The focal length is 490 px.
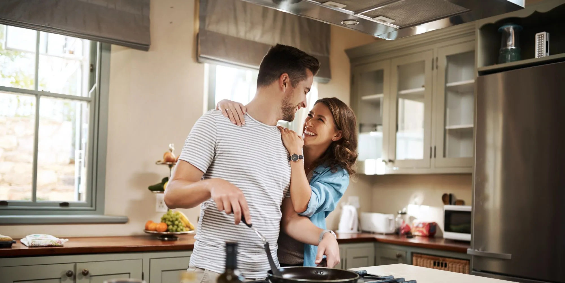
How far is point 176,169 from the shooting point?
149 cm

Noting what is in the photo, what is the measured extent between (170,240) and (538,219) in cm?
212

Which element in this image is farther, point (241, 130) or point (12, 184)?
point (12, 184)

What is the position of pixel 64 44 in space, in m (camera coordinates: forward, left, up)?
(3.25, 1.43, 0.64)

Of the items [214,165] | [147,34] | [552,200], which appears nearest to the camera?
[214,165]

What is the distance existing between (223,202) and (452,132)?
2828 mm

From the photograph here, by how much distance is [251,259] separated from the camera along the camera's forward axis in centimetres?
155

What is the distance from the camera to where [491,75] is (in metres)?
3.08

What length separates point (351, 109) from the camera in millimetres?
2209

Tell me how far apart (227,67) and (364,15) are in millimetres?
2311

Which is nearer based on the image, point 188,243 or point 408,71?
point 188,243

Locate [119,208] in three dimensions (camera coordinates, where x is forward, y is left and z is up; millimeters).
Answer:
(3225, 1065, -438)

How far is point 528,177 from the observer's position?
283 centimetres

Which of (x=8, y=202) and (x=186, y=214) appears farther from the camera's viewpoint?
(x=186, y=214)

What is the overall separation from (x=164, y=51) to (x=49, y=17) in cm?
78

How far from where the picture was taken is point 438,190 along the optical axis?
411 cm

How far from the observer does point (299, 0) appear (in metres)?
1.49

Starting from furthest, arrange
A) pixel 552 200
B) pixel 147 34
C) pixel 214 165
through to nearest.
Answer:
pixel 147 34
pixel 552 200
pixel 214 165

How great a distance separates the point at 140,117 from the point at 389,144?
2.01 m

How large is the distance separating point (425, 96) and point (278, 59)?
2435mm

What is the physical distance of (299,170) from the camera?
1.73 m

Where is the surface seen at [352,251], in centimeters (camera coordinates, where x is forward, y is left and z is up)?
(362, -51, -80)

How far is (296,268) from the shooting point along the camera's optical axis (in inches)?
52.6
